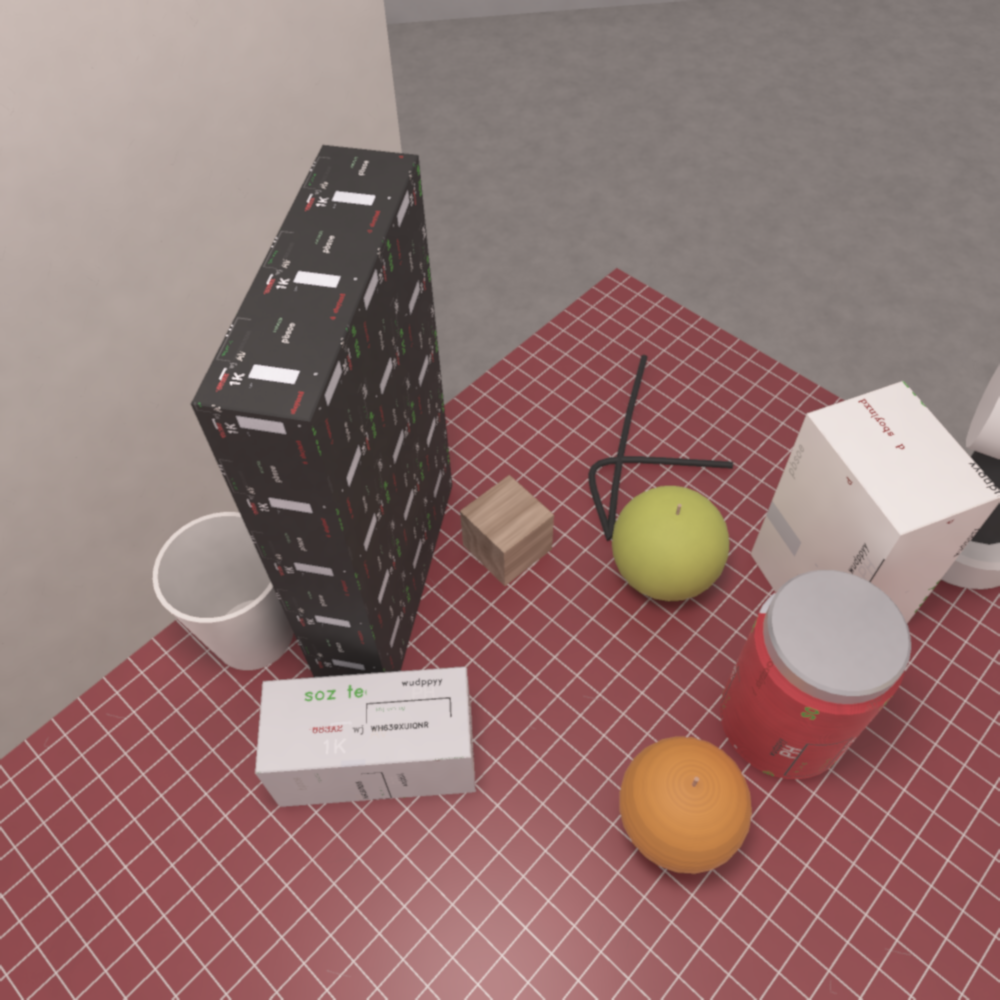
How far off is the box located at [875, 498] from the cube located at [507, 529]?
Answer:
about 0.249 m
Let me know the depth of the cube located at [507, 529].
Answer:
about 0.656 m
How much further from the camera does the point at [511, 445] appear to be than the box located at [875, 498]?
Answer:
about 0.238 m
